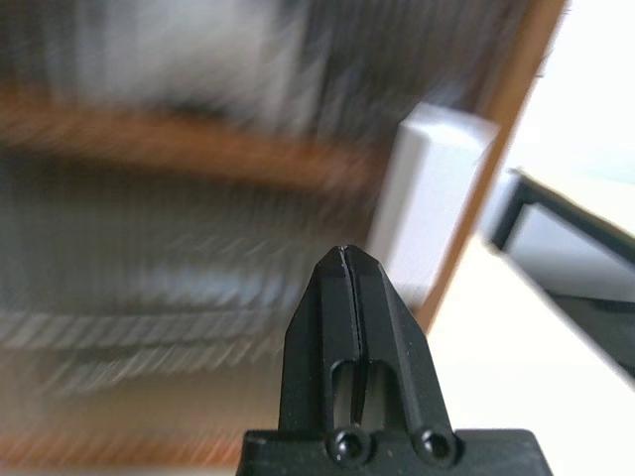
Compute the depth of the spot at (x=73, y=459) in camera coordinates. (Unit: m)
0.167 m.
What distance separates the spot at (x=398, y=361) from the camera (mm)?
67 mm.
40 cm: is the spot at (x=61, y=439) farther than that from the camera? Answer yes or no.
No.
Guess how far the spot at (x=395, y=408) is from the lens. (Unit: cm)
6.4 cm.
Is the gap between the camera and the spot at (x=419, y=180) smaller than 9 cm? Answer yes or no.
No.
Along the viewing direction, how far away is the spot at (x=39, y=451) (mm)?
166 mm.
